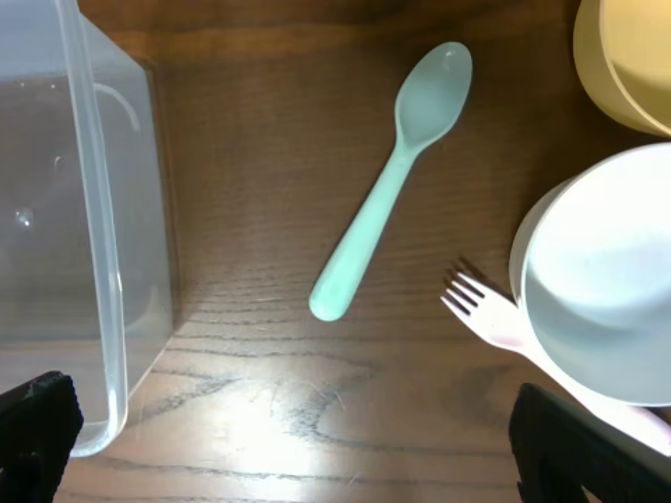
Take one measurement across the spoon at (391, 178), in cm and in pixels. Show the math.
Actual size: about 16.2 cm
Edges: (321, 319), (459, 43)
Size in the image = sqrt((459 - 321)^2 + (319 - 43)^2) = 309 px
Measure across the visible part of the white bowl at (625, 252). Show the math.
Actual size: about 11.6 cm
Edges: (624, 152), (624, 401)
Size in the image = 401 - 152 = 249 px
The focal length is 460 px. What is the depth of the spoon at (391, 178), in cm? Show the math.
Distance = focal length * actual size / size in the image = 460 * 16.2 / 309 = 24.1 cm
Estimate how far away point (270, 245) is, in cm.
26.1
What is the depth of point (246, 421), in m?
0.278
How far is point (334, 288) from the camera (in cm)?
25.7
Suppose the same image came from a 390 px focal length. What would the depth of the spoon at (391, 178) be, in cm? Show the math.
Distance = focal length * actual size / size in the image = 390 * 16.2 / 309 = 20.4 cm
